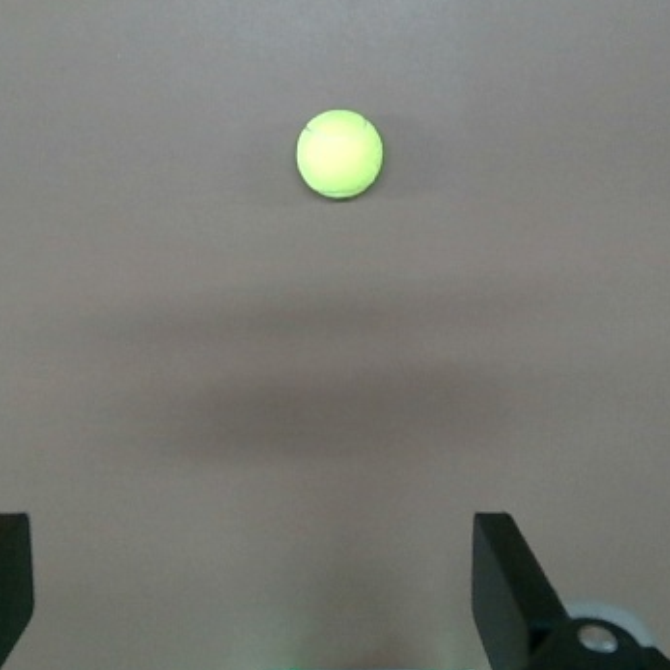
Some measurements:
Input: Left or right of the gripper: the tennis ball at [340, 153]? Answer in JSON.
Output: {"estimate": "right"}
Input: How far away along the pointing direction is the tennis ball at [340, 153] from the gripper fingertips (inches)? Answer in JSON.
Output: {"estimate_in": 15.9}
